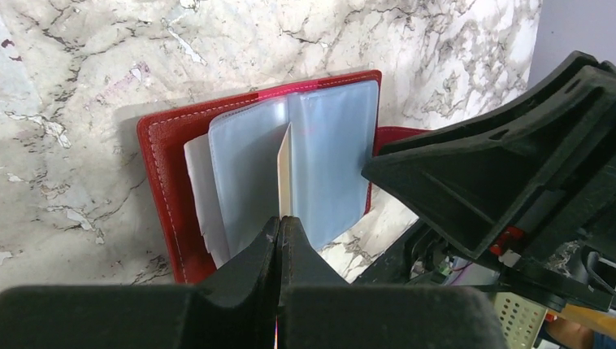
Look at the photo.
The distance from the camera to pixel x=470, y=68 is 35.5 cm.
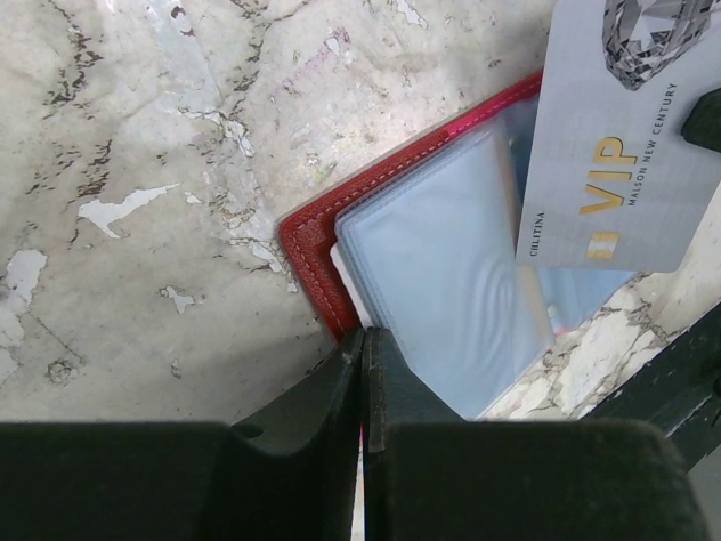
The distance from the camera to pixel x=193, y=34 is 11.0 cm.
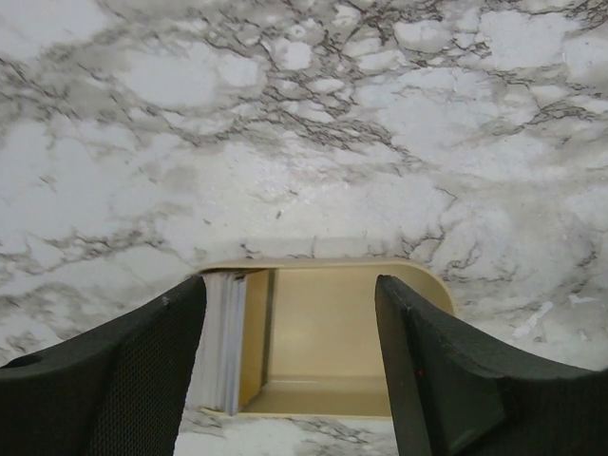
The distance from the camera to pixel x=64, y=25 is 32.8 cm.
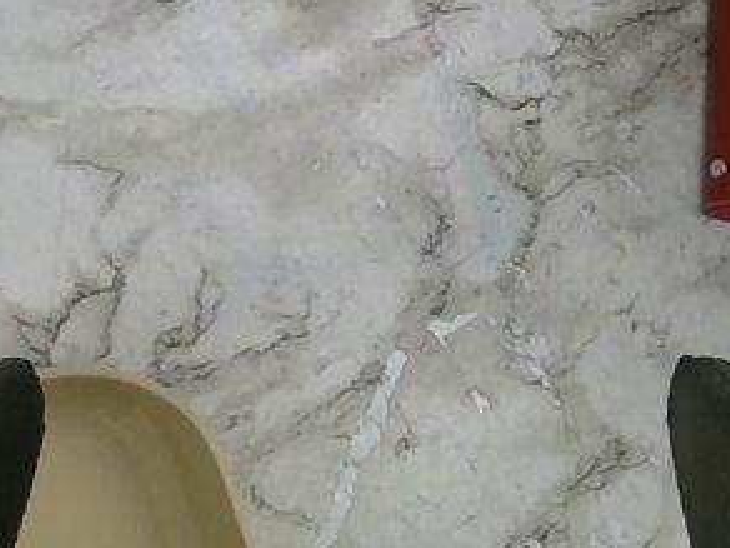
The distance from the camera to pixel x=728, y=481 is 12.6 cm.
